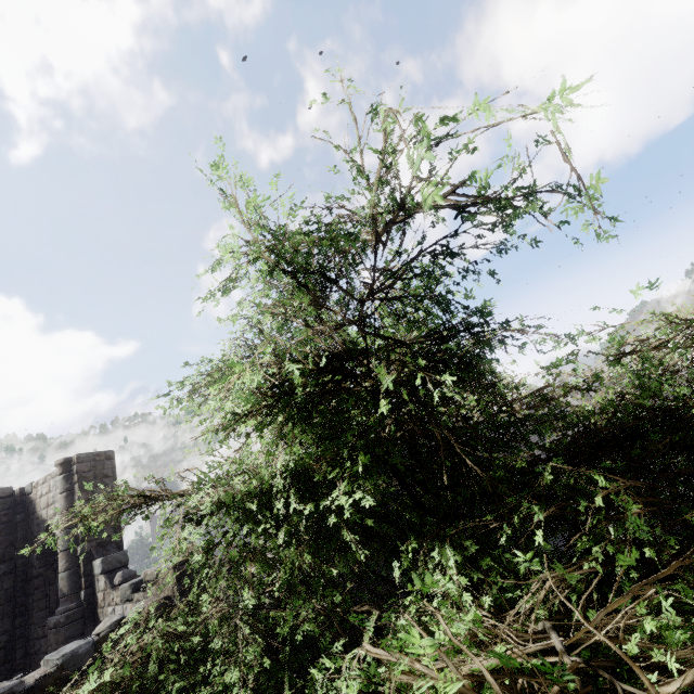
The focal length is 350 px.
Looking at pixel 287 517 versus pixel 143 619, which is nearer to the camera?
pixel 287 517

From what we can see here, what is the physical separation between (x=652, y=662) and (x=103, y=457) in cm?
1589

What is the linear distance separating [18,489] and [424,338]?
1905 centimetres

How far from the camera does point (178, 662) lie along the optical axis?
488 centimetres

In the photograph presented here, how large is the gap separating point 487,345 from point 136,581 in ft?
42.0

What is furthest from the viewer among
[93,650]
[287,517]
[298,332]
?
[93,650]

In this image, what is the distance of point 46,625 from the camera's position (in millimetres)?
12234

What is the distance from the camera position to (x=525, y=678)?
1.46 m

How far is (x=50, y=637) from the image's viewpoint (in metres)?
10.7

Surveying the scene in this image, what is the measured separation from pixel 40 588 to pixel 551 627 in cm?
1806

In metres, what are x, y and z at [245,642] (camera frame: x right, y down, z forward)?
(-1.44, 4.18, 4.91)

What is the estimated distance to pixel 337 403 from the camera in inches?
117

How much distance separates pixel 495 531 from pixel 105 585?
13.0m

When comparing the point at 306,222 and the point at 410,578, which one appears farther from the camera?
the point at 410,578

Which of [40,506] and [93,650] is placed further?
[40,506]

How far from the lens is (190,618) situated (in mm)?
5477

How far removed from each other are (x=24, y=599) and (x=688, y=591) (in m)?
19.9

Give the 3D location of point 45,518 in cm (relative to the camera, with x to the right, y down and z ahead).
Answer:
(-1165, 663, 1339)

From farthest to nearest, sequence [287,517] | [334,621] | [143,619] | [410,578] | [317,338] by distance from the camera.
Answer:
[143,619]
[410,578]
[334,621]
[287,517]
[317,338]

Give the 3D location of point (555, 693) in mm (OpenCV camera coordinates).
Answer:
(958, 1589, 1592)

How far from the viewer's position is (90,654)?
744 cm

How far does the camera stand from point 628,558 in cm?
183

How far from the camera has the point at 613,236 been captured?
8.16ft
